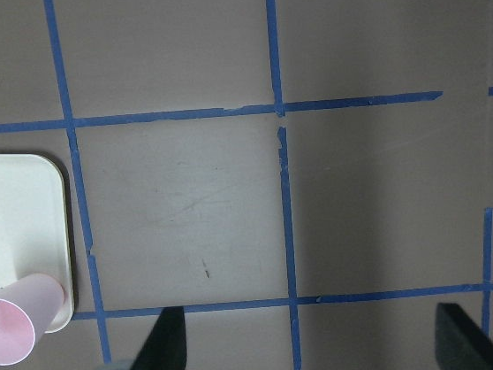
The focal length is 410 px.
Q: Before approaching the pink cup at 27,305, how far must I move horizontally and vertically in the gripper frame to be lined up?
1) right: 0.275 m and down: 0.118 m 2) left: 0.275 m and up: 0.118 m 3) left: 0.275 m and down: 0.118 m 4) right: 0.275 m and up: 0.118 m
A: 3
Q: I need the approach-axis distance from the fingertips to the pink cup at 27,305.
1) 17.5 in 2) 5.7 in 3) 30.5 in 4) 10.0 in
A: 4
